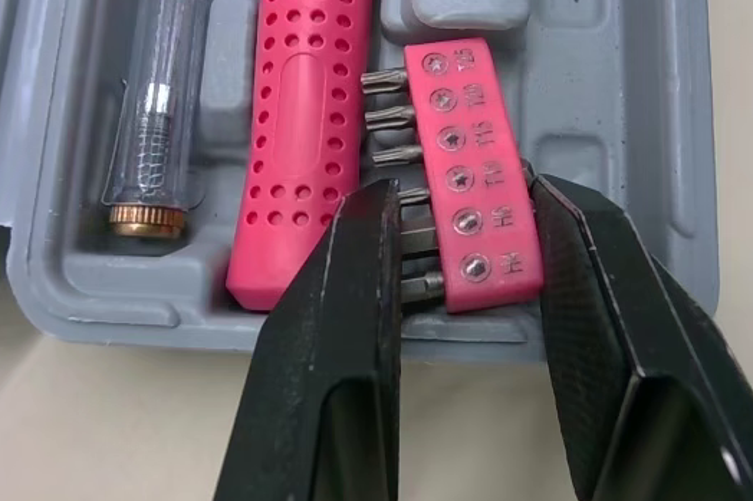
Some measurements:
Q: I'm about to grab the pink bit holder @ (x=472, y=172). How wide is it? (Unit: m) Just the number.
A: 0.016
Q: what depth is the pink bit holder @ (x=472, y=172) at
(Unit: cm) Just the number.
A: 9.5
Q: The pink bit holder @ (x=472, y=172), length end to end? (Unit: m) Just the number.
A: 0.048
